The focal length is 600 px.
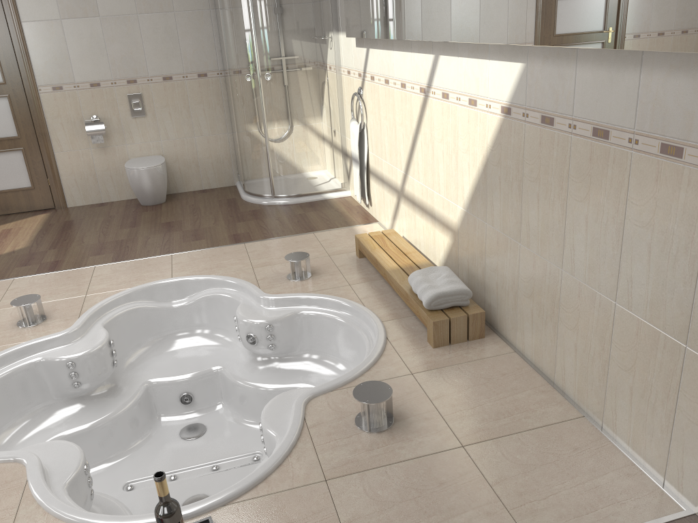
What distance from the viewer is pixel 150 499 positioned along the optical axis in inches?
114

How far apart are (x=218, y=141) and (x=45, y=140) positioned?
147 cm

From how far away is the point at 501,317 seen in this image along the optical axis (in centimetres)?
282

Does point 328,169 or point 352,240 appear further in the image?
point 328,169

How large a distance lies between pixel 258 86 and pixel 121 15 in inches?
54.8

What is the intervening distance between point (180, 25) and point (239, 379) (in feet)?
11.1

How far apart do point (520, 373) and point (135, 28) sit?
4380 mm

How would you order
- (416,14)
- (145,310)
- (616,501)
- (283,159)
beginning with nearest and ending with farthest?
(616,501)
(416,14)
(145,310)
(283,159)

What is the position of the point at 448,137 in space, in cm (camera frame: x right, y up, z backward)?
(50, 63, -307)

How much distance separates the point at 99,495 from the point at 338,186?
3.23m

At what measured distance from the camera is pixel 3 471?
2179 millimetres

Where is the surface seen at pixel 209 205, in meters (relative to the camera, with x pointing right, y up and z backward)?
(-1.21, 0.49, -5.25)

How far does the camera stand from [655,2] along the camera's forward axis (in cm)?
152

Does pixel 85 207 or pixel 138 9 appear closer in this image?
pixel 138 9

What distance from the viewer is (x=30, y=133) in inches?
205

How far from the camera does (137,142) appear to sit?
546 cm

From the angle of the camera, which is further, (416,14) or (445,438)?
(416,14)

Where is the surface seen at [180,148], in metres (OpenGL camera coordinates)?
(-1.55, 1.04, -5.57)

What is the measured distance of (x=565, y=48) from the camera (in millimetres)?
2035

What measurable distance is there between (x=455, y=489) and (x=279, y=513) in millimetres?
569

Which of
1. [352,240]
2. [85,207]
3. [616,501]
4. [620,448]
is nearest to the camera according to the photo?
[616,501]

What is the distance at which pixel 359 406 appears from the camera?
7.86 feet

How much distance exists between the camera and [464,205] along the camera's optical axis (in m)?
3.01
